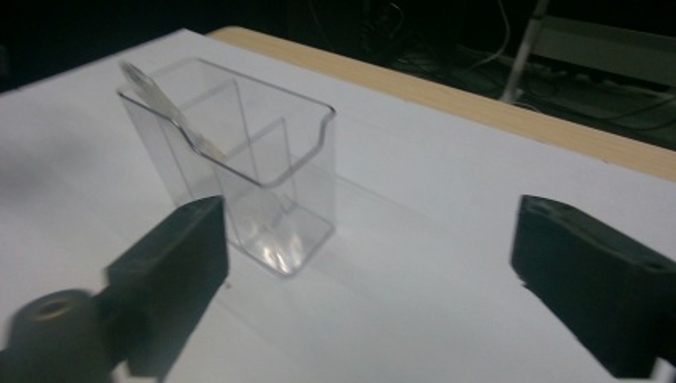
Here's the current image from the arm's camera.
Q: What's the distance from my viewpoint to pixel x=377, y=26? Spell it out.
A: one hundred seventy-one centimetres
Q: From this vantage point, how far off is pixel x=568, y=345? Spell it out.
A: twenty centimetres
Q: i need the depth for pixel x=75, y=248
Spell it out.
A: twenty-six centimetres
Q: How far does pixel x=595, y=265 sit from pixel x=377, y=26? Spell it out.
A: one hundred eighty-five centimetres
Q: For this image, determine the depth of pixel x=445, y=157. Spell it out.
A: thirty-two centimetres
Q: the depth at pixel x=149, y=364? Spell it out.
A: six centimetres
